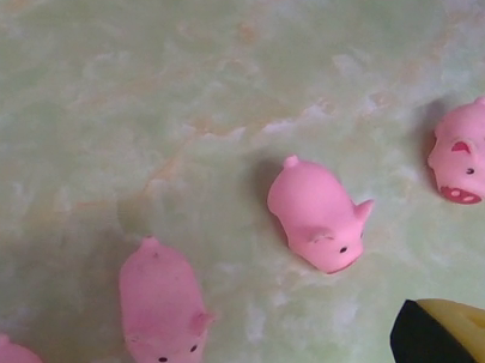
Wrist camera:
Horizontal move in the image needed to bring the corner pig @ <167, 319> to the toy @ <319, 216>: right.
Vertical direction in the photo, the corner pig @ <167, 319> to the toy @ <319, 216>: up.
